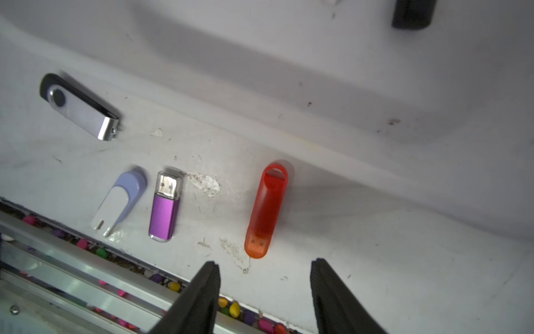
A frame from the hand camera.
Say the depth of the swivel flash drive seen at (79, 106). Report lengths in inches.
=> 5.0 inches
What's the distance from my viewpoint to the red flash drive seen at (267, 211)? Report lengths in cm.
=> 12.4 centimetres
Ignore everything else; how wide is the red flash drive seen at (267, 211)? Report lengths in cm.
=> 1.8 centimetres
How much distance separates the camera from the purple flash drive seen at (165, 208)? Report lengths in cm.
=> 13.6 centimetres
